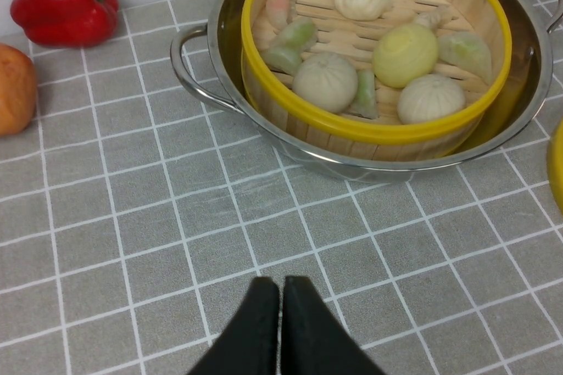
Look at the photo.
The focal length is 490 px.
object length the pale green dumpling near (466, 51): 0.05m
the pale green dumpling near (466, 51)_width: 0.03m
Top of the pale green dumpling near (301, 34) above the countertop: 0.05m
